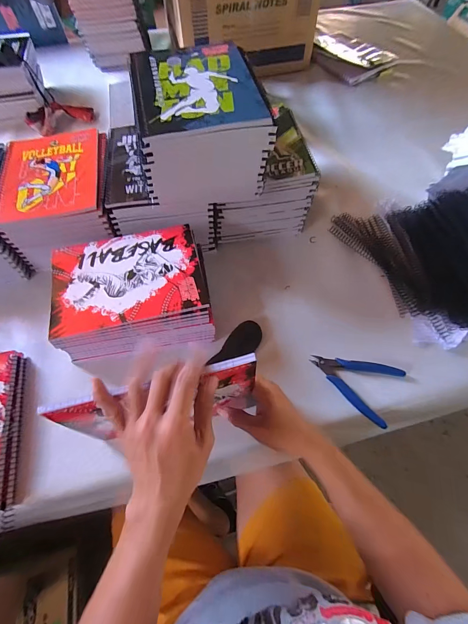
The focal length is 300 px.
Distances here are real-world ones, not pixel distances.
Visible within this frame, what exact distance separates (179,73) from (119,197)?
178 millimetres

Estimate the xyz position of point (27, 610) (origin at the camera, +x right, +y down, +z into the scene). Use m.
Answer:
(-0.439, 0.635, 0.647)

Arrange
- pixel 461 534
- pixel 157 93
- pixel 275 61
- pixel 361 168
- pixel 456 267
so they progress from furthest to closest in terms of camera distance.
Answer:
1. pixel 461 534
2. pixel 275 61
3. pixel 361 168
4. pixel 456 267
5. pixel 157 93

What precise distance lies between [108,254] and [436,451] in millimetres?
1245

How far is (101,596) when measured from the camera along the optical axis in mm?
260

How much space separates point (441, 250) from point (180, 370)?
0.46 metres

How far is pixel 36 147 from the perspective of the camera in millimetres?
504

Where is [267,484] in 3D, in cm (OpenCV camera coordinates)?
(6.0, 30.5, 53.7)

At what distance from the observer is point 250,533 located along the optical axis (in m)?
0.48

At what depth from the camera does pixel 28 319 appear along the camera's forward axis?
493 mm

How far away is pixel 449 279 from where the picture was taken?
0.47m

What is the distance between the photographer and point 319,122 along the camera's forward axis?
71.0 centimetres

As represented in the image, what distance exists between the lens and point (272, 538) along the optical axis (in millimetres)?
460

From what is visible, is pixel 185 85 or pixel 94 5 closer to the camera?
pixel 185 85

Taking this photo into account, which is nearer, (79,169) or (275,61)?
(79,169)

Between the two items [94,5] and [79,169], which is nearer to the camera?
[79,169]

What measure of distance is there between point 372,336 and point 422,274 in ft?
0.47

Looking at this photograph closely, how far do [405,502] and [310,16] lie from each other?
55.28 inches

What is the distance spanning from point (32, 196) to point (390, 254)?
0.57 m

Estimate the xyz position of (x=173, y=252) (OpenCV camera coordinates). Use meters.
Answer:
(-0.086, -0.084, 0.433)

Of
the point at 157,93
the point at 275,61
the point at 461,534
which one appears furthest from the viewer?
the point at 461,534

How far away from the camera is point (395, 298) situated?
0.48 metres

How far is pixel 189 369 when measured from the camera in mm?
276
